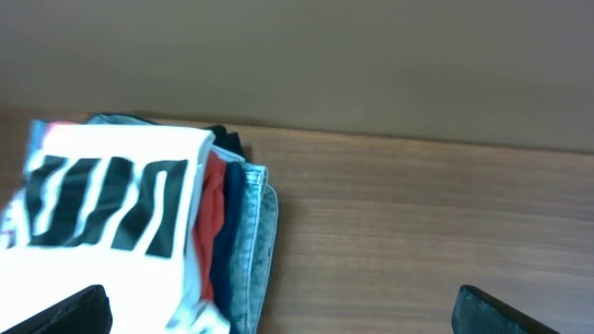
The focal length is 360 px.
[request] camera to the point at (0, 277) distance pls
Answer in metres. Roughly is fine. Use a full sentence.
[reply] The distance between the camera and the point at (0, 277) comes out to 0.25 metres.
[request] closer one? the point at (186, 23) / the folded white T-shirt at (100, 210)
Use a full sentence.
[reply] Between the point at (186, 23) and the folded white T-shirt at (100, 210), the one more in the foreground is the folded white T-shirt at (100, 210).
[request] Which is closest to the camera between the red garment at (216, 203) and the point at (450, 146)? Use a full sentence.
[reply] Depth-wise, of the red garment at (216, 203) and the point at (450, 146), the nearer is the red garment at (216, 203).
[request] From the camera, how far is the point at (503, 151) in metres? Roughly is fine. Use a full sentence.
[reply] Looking through the camera, the point at (503, 151) is about 0.48 metres away.
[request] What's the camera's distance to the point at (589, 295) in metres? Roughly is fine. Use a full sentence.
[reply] As far as I can tell, the point at (589, 295) is 0.39 metres from the camera.
